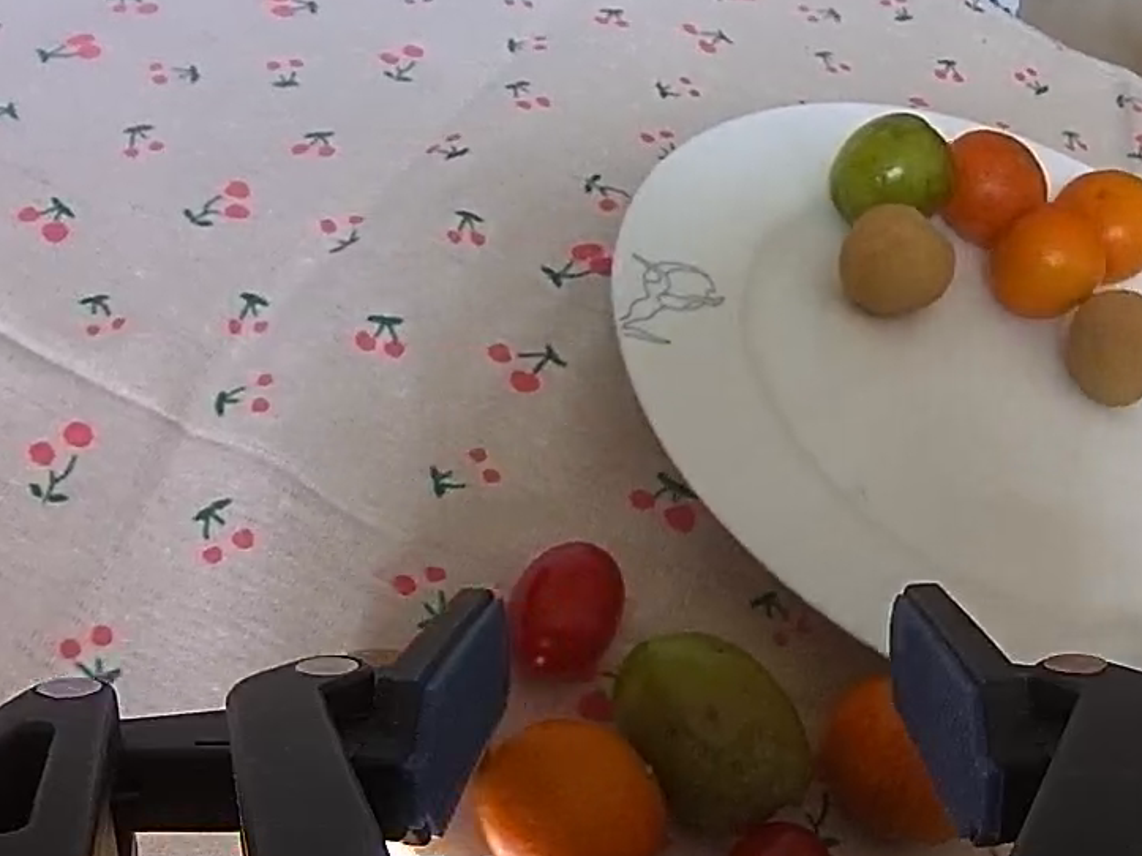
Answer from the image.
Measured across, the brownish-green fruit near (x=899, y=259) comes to 2.7 cm.
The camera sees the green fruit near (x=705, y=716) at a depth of 18.2 cm.
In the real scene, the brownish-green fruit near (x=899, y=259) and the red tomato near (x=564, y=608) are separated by 12.3 cm, point to point.
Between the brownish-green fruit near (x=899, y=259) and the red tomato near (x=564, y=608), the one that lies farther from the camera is the brownish-green fruit.
